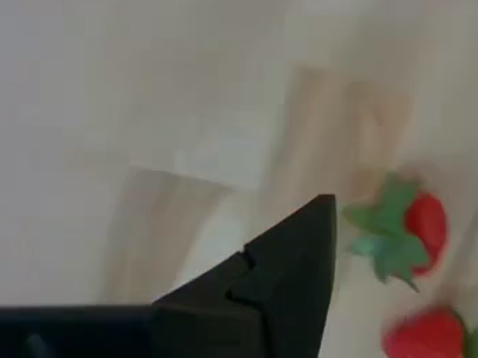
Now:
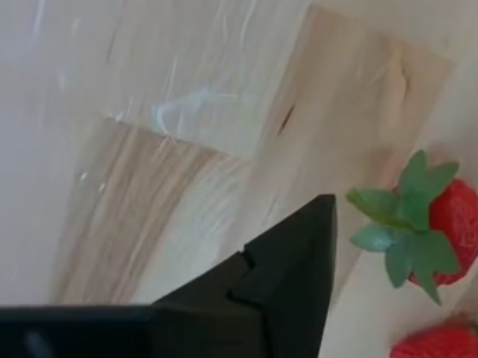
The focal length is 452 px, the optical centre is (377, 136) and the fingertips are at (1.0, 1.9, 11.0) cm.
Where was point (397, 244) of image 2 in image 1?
[380, 248]
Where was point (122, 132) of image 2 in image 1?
[149, 176]
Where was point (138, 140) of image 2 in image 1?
[162, 182]
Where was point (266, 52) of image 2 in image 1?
[261, 104]
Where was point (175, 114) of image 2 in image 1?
[191, 159]
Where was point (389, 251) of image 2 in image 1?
[374, 254]
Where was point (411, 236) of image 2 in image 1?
[391, 240]
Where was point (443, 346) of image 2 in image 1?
[428, 331]
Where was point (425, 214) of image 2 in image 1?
[401, 221]
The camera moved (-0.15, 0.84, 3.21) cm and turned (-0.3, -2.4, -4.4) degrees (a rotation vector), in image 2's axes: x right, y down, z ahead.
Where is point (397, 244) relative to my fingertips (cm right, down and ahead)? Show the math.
Match in image 1: (380, 248)
Lens distortion: small
With the camera's turn undone = (380, 248) rotated by (0.3, 2.4, 4.4) degrees = (390, 246)
Parallax in x = 390 - 397 = -7 px, too small to triangulate
Depth ≈ 12.4 cm
Right of the camera = (x - centre x) · depth / focal length = (397 - 377) · 12.4 / 452 = 0.5 cm
Down from the camera = (y - centre y) · depth / focal length = (244 - 136) · 12.4 / 452 = 3.0 cm
From the fingertips = (right, down, depth) - fingertips = (0.5, 3.0, 12.4) - (1.0, 1.9, 11.0) = (-0.5, 1.1, 1.4) cm
Would the fingertips close on that exact spot? maybe
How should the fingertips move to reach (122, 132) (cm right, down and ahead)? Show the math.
Match in image 1: (149, 176)
Lens distortion: small
With the camera's turn undone = (149, 176) rotated by (0.3, 2.4, 4.4) degrees = (170, 156)
Parallax in x = 170 - 122 = 48 px
Pixels from centre = 170 - 377 = -207 px
Depth = (focal length · move right - pixels from centre · move ahead) / parallax = (452 · (-0.15) - (-207) · 3.21) / 48 = (-67.8 - (-664.47)) / 48 = 596.67 / 48 = 12.4 cm
Right of the camera = (x - centre x) · depth / focal length = (122 - 377) · 12.4 / 452 = -7.0 cm
Down from the camera = (y - centre y) · depth / focal length = (132 - 136) · 12.4 / 452 = -0.1 cm
From the fingertips = (right, down, depth) - fingertips = (-7.0, -0.1, 12.4) - (1.0, 1.9, 11.0) = (-8.0, -2.0, 1.4) cm
Would the fingertips close on that exact spot? no
